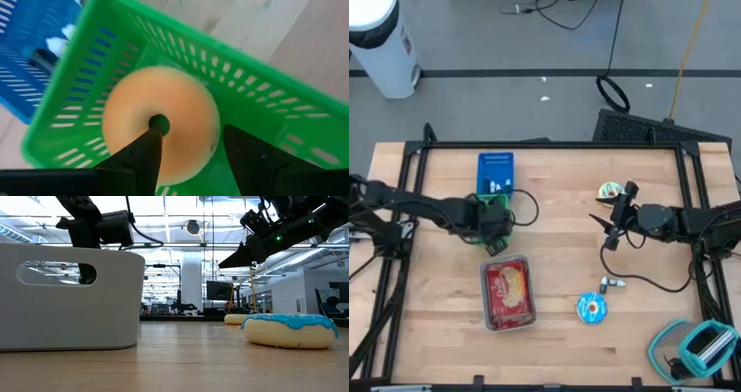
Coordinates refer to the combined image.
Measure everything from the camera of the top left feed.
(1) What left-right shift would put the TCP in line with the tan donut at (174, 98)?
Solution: Left by 1.1 cm.
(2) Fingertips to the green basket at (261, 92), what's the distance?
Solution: 4.7 cm.
